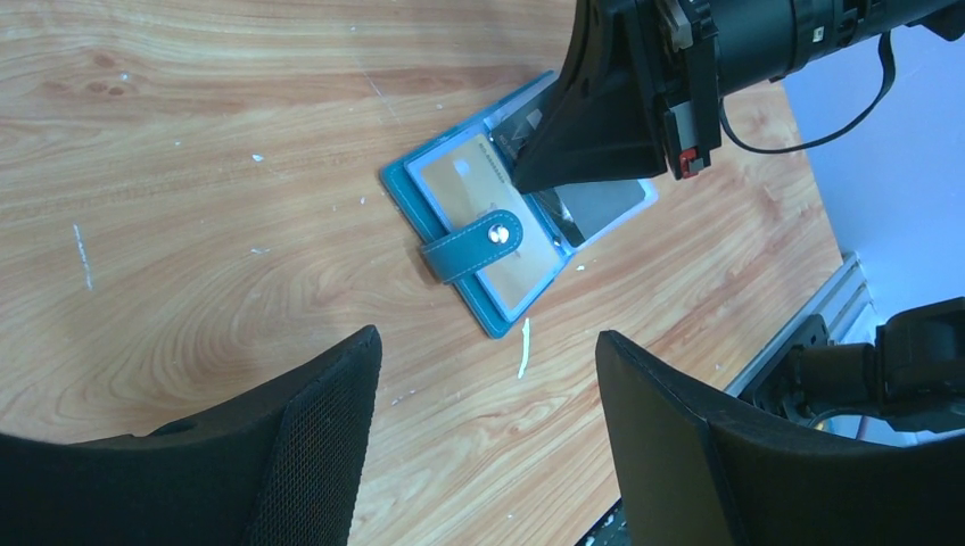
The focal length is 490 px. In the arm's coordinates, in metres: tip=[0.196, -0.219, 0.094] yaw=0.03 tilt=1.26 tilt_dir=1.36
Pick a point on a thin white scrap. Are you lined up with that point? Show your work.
Thin white scrap: pixel (524, 361)
Where the gripper would land if it went straight down: (371, 366)
Error right in the image ≈ 0.088 m
Error up in the image ≈ 0.011 m
Image right, in the arm's axes = (cos(yaw), sin(yaw)) = (cos(0.03), sin(0.03)) = (1.000, 0.030)
Image up, in the arm's axes = (-sin(yaw), cos(yaw)) = (-0.030, 1.000)
Move = error right × image right + error up × image up = 0.088 × (1.000, 0.030) + 0.011 × (-0.030, 1.000) = (0.088, 0.014) m
Target = tip + move = (0.196, -0.219) + (0.088, 0.014) = (0.284, -0.205) m
Distance to move = √(0.088² + 0.014²) = 0.089 m
Lined up (within 0.02 m)? 0.089 ≥ 0.02, so no
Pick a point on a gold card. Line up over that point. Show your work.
Gold card: pixel (467, 181)
Where the gripper would land if it went straight down: (371, 366)
Error right in the image ≈ 0.037 m
Error up in the image ≈ 0.097 m
Image right, in the arm's axes = (cos(yaw), sin(yaw)) = (cos(0.03), sin(0.03)) = (1.000, 0.030)
Image up, in the arm's axes = (-sin(yaw), cos(yaw)) = (-0.030, 1.000)
Move = error right × image right + error up × image up = 0.037 × (1.000, 0.030) + 0.097 × (-0.030, 1.000) = (0.034, 0.098) m
Target = tip + move = (0.196, -0.219) + (0.034, 0.098) = (0.230, -0.121) m
Distance to move = √(0.034² + 0.098²) = 0.104 m
Lined up to begin with (within 0.02 m)? 0.104 ≥ 0.02, so no
